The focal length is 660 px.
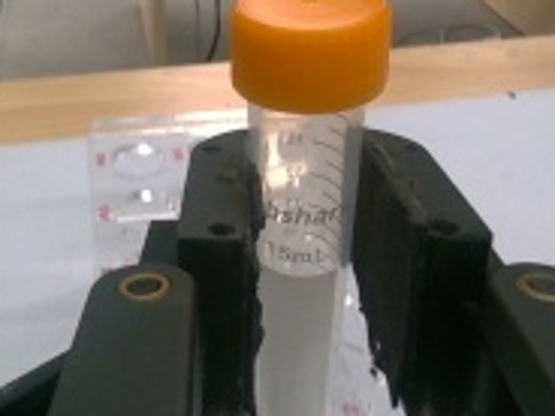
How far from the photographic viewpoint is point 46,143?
0.32 m

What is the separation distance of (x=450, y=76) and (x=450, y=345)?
15.02 inches

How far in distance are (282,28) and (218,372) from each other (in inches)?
1.71

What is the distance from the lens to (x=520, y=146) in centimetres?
35.0

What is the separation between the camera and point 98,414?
2.15 inches

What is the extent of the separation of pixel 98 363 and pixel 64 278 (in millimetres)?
206

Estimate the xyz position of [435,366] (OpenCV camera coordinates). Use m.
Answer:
(0.020, 0.020, 0.086)

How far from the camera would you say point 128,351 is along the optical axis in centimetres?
6.2

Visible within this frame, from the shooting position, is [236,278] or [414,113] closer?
[236,278]

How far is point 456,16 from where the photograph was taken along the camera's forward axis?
6.885ft

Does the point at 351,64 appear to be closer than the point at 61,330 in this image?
Yes

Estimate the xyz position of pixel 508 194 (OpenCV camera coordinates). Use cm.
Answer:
(10.9, -0.7, 31.8)

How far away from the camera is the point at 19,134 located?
13.99 inches

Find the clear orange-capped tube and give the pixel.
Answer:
(306, 224)

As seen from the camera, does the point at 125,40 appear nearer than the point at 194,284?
No

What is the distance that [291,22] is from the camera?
7.7 centimetres

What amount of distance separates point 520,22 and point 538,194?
1.89 meters

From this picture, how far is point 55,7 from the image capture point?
78.88 inches
